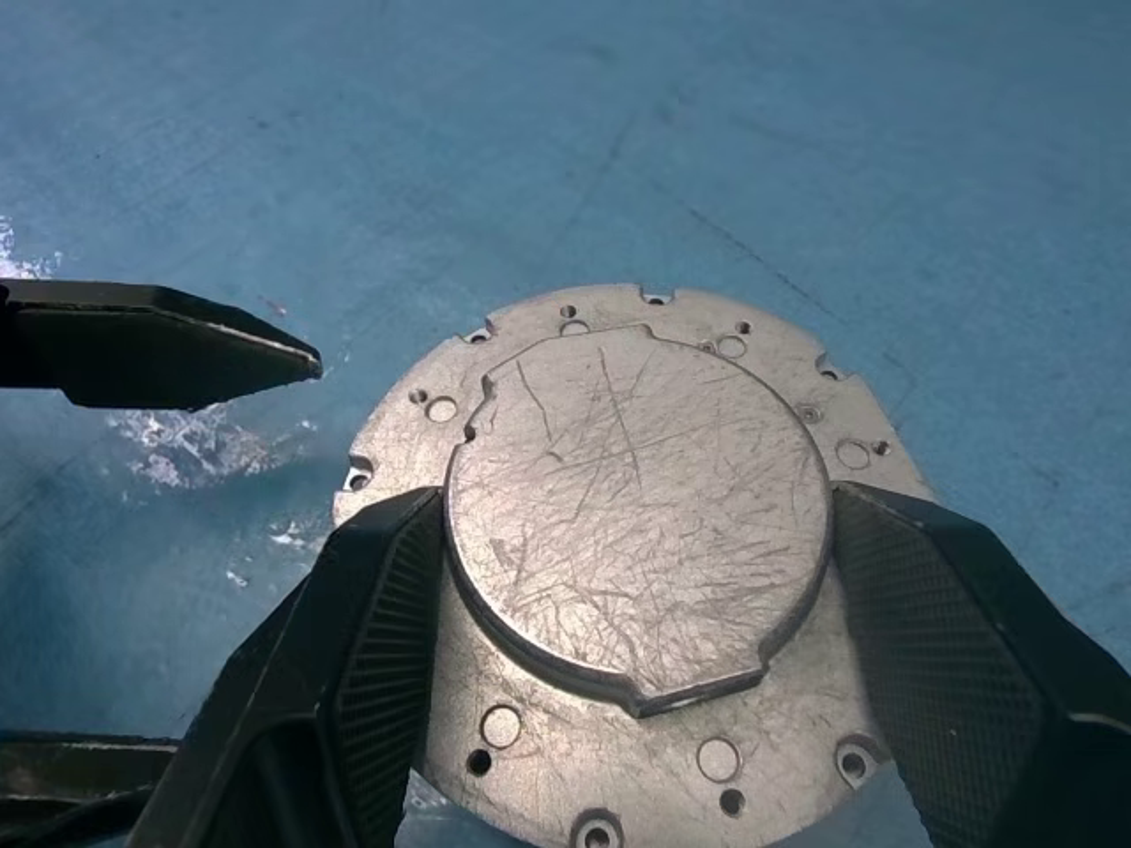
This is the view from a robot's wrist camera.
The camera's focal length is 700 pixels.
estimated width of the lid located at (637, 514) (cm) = 5.4
